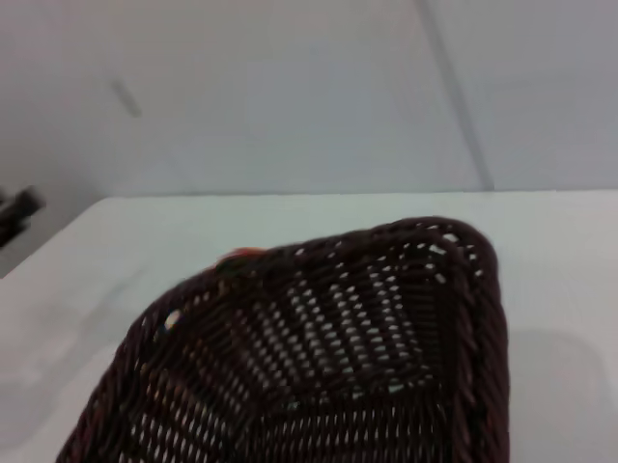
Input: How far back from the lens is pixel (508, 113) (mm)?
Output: 477
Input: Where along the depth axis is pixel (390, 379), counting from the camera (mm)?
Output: 387
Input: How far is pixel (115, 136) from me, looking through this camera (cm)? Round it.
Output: 76
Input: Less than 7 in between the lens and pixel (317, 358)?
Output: no
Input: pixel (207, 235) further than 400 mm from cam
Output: yes
